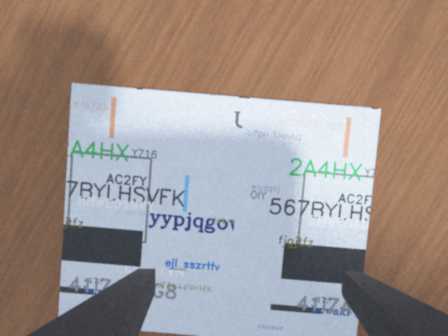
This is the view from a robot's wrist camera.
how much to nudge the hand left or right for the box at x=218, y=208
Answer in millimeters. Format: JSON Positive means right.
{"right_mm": -12}
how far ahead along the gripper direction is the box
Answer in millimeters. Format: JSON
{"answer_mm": 111}
